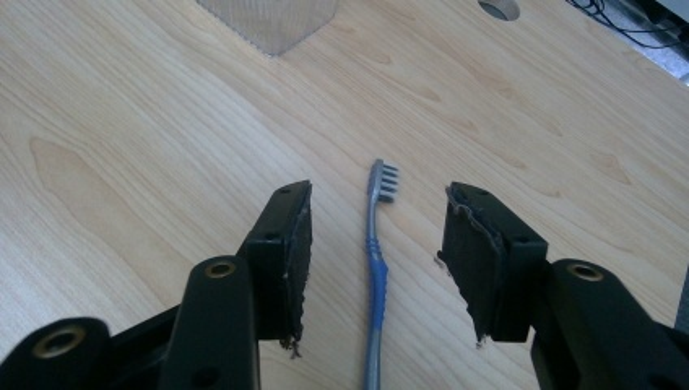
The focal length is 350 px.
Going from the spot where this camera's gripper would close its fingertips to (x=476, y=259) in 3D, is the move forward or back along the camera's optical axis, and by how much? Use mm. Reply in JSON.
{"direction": "back", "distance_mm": 30}

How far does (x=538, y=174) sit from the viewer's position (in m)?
0.271

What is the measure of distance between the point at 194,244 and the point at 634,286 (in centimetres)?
29.3

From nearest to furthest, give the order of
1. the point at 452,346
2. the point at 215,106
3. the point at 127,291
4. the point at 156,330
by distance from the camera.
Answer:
the point at 156,330 → the point at 127,291 → the point at 452,346 → the point at 215,106

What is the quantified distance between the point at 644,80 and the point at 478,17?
185 millimetres

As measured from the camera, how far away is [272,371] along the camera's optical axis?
0.174 meters

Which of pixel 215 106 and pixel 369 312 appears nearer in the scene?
pixel 369 312

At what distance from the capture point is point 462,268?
0.091 m

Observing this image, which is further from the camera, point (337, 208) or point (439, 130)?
point (439, 130)

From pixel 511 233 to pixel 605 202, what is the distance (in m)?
0.261

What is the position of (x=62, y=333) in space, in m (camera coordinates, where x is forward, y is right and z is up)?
(0.055, -0.044, -0.022)

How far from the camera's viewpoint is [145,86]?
225mm

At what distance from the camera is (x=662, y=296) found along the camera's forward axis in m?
0.248

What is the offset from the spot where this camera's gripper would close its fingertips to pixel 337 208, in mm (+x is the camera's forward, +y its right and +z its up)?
(108, -13, -2)

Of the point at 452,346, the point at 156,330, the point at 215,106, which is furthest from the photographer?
the point at 215,106

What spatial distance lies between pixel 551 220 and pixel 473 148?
0.076 metres

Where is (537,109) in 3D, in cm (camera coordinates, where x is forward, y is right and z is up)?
(30.3, 16.7, 7.3)

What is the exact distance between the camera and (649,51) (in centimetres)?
149.2

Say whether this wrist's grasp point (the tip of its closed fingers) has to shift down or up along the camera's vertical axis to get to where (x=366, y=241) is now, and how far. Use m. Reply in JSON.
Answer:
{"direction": "down", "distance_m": 0.021}

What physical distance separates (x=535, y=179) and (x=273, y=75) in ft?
0.690

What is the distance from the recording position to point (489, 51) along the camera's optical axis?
322 mm

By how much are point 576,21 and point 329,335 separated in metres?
0.413

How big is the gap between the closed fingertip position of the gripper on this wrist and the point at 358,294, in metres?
0.101

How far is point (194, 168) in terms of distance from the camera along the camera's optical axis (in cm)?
21.0

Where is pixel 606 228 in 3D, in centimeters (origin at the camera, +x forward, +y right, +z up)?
(26.3, 19.8, -2.5)

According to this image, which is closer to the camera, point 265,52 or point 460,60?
point 265,52

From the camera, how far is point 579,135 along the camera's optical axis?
300 millimetres
